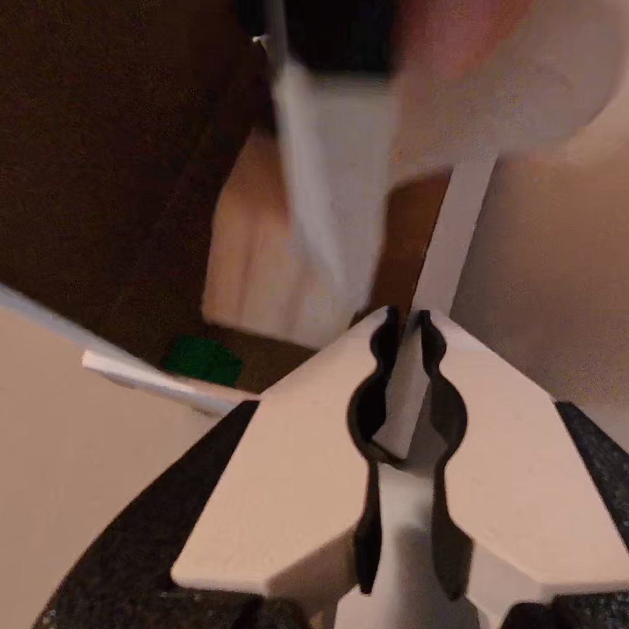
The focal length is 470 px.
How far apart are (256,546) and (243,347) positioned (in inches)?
4.36

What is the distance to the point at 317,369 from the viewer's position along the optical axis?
107 millimetres

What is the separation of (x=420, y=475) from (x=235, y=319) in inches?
3.30

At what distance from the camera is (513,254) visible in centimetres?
18.6

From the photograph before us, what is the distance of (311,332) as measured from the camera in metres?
0.15

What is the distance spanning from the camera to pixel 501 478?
7.2cm

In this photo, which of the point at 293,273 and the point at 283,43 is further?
the point at 293,273

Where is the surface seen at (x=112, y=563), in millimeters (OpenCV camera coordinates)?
(-28, 35, 70)

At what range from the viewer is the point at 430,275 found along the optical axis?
15.6 centimetres

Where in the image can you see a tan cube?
(253, 263)

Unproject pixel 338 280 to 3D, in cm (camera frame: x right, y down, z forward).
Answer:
(0.7, -0.7, 11.2)

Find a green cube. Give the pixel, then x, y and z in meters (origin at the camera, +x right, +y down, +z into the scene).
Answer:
(202, 360), at (-0.038, 0.018, 0.180)

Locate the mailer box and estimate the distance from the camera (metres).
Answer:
[28,55], 0.134 metres

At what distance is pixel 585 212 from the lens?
180 mm

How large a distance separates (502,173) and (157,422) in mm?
190

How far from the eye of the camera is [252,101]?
0.683 feet

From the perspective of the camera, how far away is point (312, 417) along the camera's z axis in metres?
0.09

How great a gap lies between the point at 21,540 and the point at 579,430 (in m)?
0.24
